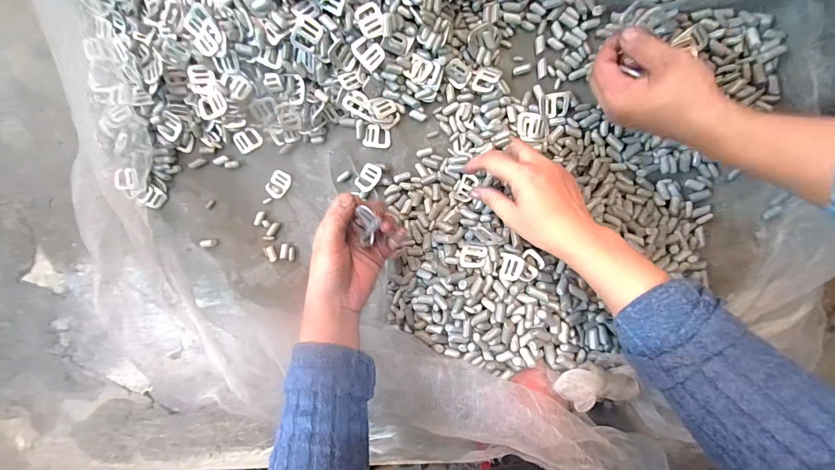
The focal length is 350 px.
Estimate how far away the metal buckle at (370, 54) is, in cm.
37.2
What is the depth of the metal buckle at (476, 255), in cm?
37.0
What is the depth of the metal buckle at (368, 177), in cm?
41.5
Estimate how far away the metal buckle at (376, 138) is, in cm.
41.8
